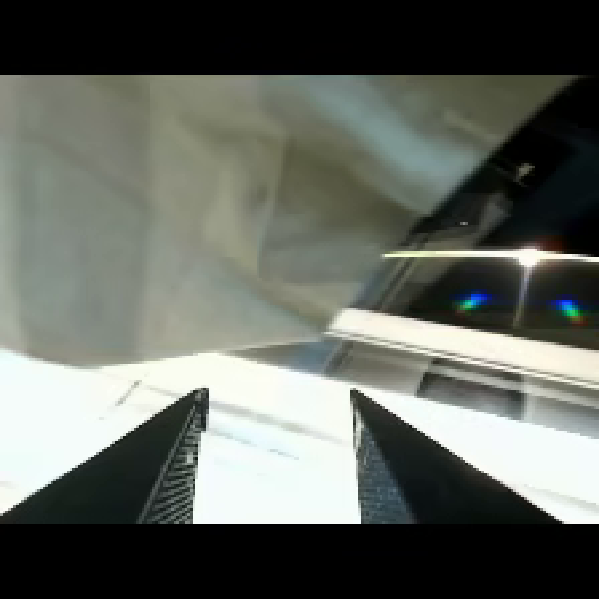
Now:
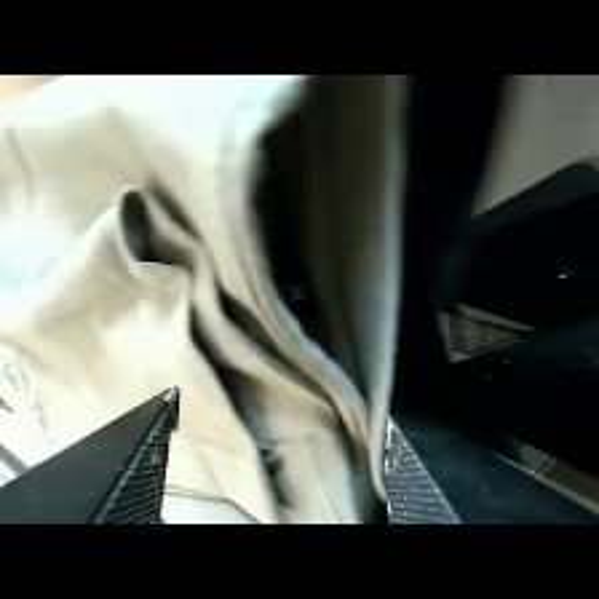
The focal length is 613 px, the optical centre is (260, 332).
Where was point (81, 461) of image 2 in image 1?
on the gripper
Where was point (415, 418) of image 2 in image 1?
on the gripper
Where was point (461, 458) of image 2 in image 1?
on the gripper
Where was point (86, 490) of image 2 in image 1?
on the gripper
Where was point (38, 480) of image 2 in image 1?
on the gripper
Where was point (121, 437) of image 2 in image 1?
on the gripper
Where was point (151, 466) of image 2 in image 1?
on the gripper
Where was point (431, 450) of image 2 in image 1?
on the gripper
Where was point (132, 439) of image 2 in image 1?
on the gripper
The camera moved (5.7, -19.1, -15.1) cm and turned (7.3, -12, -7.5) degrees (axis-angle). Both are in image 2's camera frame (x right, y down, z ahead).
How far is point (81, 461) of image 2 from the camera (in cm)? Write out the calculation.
Match in image 1: it moves with the camera, so can't triangulate
Depth ~ 12.0 cm
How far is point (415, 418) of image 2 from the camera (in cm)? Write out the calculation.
Match in image 1: it moves with the camera, so can't triangulate
Depth ~ 14.3 cm
